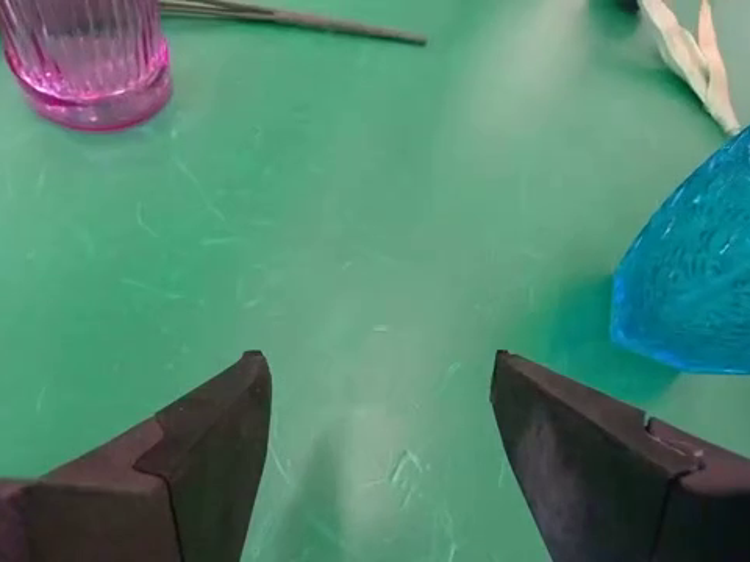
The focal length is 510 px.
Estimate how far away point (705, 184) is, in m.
0.188
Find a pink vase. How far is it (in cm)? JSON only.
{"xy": [88, 49], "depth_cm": 20.2}
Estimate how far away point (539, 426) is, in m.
0.086
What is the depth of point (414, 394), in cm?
20.2
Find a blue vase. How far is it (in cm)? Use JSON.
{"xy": [727, 270], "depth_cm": 16.6}
